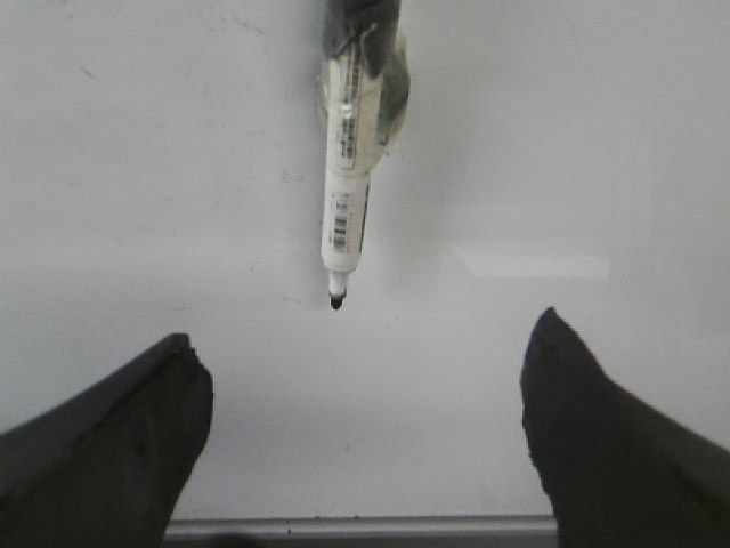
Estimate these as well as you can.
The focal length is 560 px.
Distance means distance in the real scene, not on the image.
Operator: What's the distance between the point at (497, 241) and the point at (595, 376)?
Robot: Best guess: 0.130 meters.
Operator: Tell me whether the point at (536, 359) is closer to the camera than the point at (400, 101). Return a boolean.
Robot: true
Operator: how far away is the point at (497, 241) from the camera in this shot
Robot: It's 0.220 meters away.
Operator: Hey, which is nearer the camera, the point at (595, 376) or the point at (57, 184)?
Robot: Closer: the point at (595, 376)
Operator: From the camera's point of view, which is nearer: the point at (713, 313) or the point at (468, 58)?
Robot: The point at (468, 58) is the nearer one.
